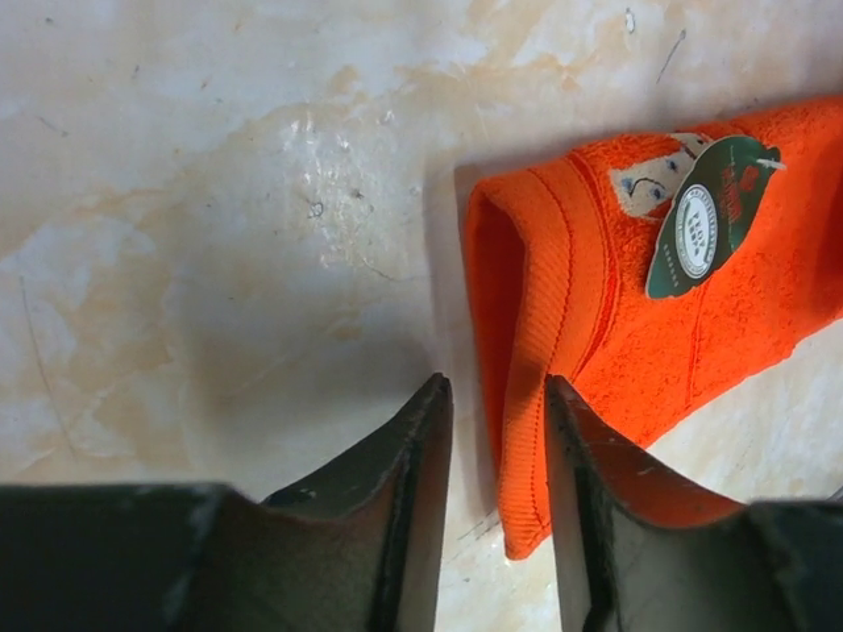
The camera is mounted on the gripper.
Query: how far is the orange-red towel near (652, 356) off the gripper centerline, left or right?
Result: Right 5.5 centimeters
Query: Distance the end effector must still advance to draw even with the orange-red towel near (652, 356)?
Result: 3.8 centimeters
